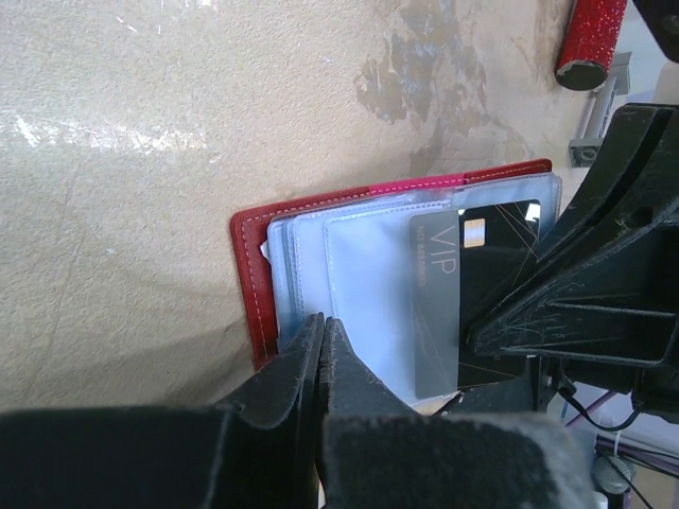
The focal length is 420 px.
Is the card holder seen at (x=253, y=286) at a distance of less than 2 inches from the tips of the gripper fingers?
Yes
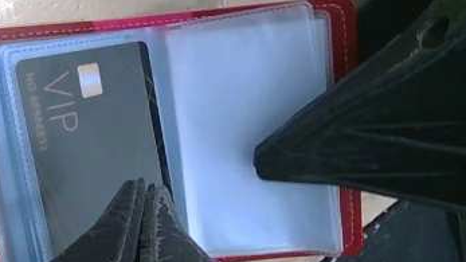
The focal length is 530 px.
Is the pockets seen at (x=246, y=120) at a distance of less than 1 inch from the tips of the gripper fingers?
No
